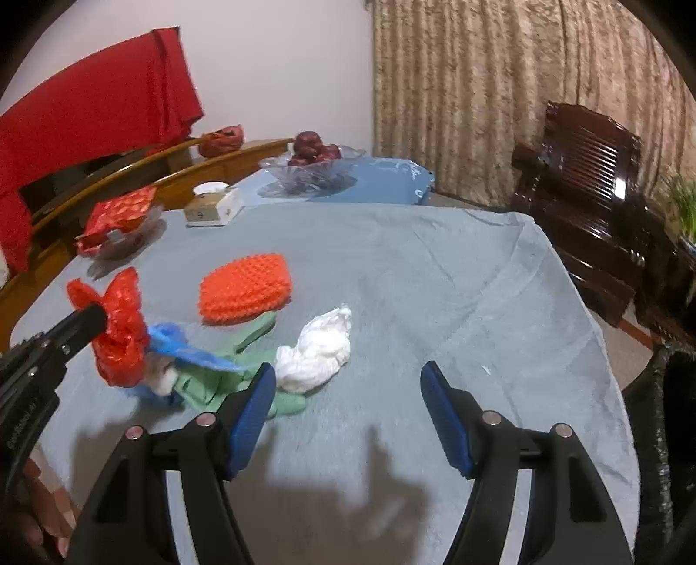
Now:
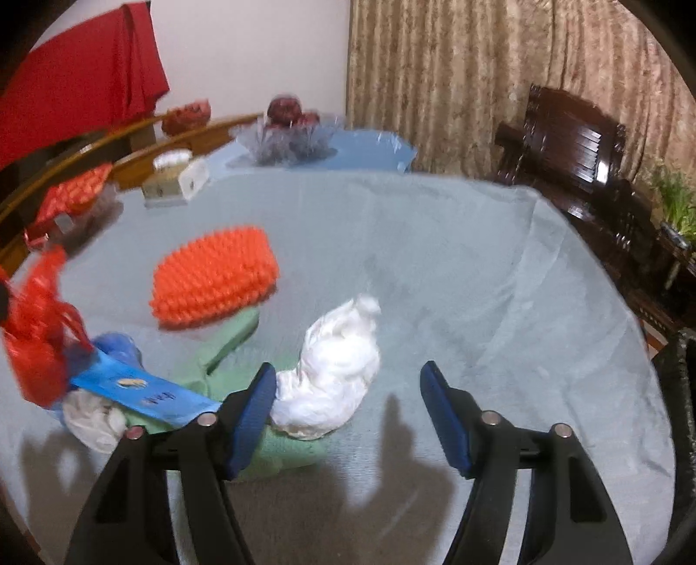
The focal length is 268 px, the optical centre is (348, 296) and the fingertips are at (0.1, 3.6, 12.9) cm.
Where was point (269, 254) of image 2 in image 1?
[286, 274]
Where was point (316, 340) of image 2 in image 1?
[308, 330]
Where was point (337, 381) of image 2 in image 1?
[317, 355]
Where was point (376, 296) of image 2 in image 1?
[363, 306]
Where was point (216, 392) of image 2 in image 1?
[240, 364]
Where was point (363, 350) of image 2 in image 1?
[338, 339]
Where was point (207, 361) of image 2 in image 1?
[236, 344]
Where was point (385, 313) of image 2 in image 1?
[367, 319]
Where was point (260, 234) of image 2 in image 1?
[280, 259]
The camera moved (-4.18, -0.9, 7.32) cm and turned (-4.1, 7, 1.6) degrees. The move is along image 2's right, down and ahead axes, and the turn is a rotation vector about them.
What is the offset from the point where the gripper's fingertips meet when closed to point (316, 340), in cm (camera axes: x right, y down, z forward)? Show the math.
Match in image 1: (308, 330)
Lens distortion: small
Corrected for the turn = (308, 330) rotated by (4.1, -7, -1.6) degrees = (275, 313)
Disparity in x = 275 - 316 = -41 px
Pixels from centre = 275 - 348 = -73 px
Depth = (focal length * move right - pixels from centre * move ahead) / disparity = (268 * (-4.18) - (-73) * 7.32) / (-41) = (-1120.24 - (-534.36)) / (-41) = -585.88 / (-41) = 14.3 cm
Right of the camera = (x - centre x) * depth / focal length = (316 - 348) * 14.3 / 268 = -1.7 cm
Down from the camera = (y - centre y) * depth / focal length = (340 - 296) * 14.3 / 268 = 2.3 cm
From the fingertips = (right, down, depth) - fingertips = (-1.7, 2.3, 14.3) - (0.1, 3.6, 12.9) = (-1.8, -1.3, 1.4) cm
Between the fingers? no
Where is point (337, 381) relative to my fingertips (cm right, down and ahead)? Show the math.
Match in image 1: (317, 355)
Lens distortion: small
Corrected for the turn = (317, 355) rotated by (4.1, -7, -1.6) degrees = (285, 337)
Disparity in x = 285 - 337 = -52 px
Pixels from centre = 285 - 348 = -63 px
Depth = (focal length * move right - pixels from centre * move ahead) / disparity = (268 * (-4.18) - (-63) * 7.32) / (-52) = (-1120.24 - (-461.16)) / (-52) = -659.08 / (-52) = 12.7 cm
Right of the camera ≈ -0.5 cm
Down from the camera ≈ 4.2 cm
From the fingertips = (right, down, depth) - fingertips = (-0.5, 4.2, 12.7) - (0.1, 3.6, 12.9) = (-0.6, 0.6, -0.2) cm
Between the fingers? yes
